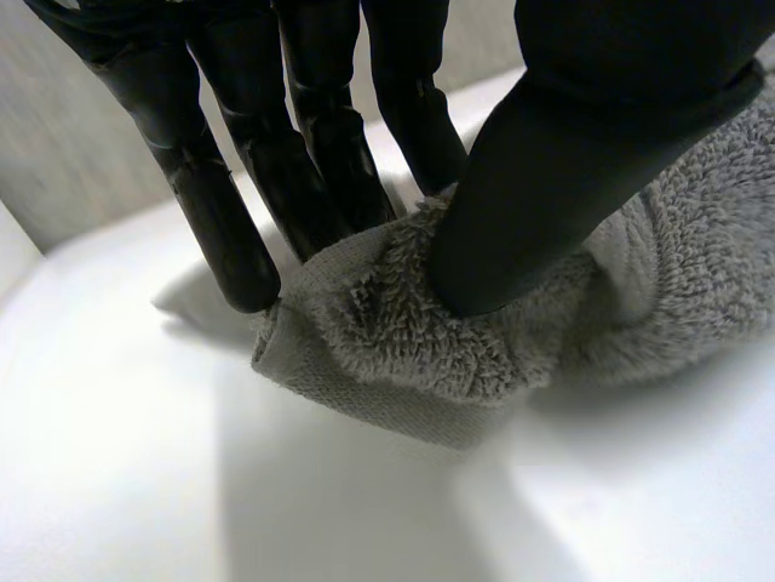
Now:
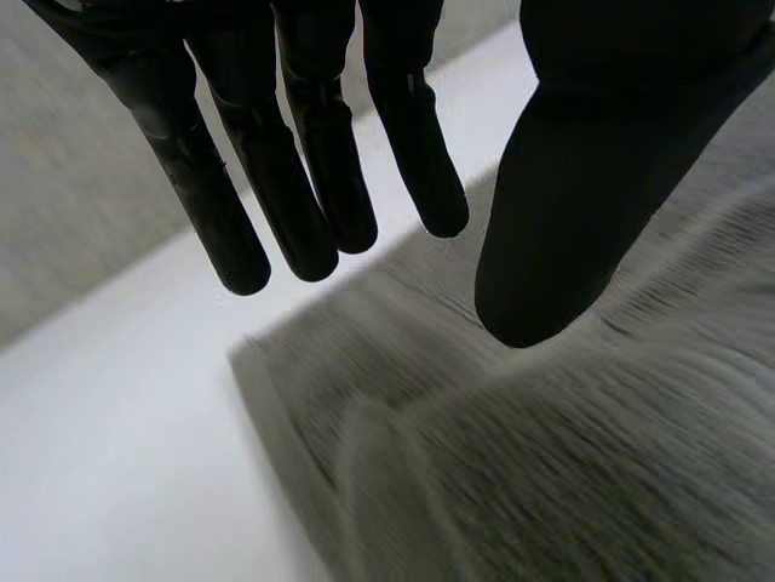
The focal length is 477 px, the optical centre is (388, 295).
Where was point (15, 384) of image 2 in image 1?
[117, 249]
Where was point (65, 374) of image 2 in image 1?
[157, 247]
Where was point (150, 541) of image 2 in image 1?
[206, 345]
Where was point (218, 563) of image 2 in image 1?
[249, 360]
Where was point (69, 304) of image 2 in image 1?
[165, 202]
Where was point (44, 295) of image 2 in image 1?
[147, 189]
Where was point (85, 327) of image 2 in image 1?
[176, 219]
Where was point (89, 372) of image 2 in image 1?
[175, 248]
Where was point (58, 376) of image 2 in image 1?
[151, 247]
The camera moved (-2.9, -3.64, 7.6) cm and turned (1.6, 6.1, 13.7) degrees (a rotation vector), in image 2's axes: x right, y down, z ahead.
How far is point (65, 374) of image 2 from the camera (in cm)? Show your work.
Match in image 1: (157, 247)
Lens distortion: small
With the camera's turn undone = (157, 247) rotated by (-1.6, -6.1, -13.7) degrees = (88, 323)
Shift in y = 323 - 374 = -51 px
Pixels from centre = 323 - 295 = 28 px
Depth = (focal length · move down - pixels from centre · move ahead) / shift = (477 · (-3.64) - 28 · 7.6) / (-51) = (-1736.28 - 212.8) / (-51) = -1949.08 / (-51) = 38.2 cm
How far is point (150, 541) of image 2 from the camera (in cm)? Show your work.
Match in image 1: (206, 345)
Lens distortion: small
With the camera's turn undone = (206, 345) rotated by (-1.6, -6.1, -13.7) degrees = (165, 411)
Shift in y = 411 - 541 = -130 px
Pixels from centre = 411 - 295 = 116 px
Depth = (focal length · move down - pixels from centre · move ahead) / shift = (477 · (-3.64) - 116 · 7.6) / (-130) = (-1736.28 - 881.6) / (-130) = -2617.88 / (-130) = 20.1 cm
